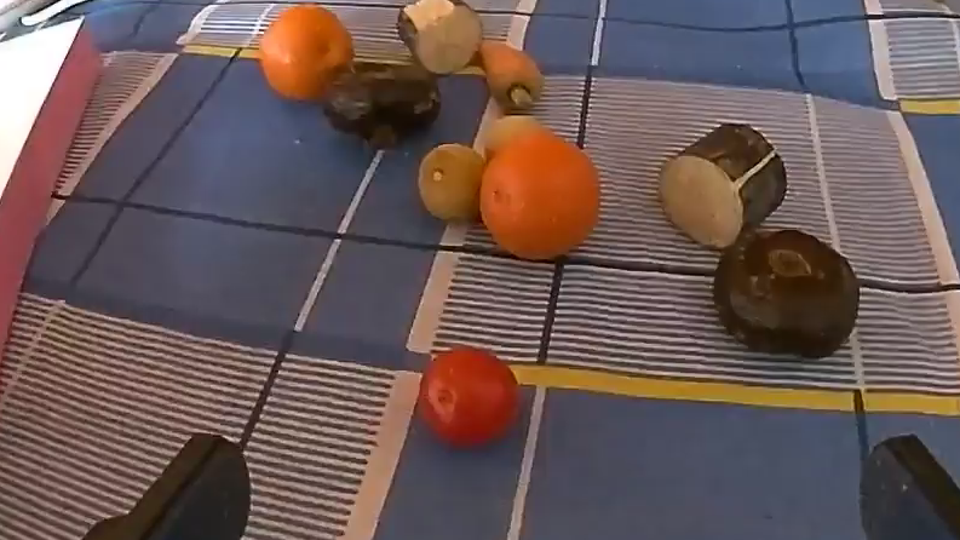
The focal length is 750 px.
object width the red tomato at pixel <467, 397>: 2.7 cm.
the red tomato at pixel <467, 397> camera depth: 18.3 cm.
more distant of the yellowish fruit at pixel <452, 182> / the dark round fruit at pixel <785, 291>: The yellowish fruit.
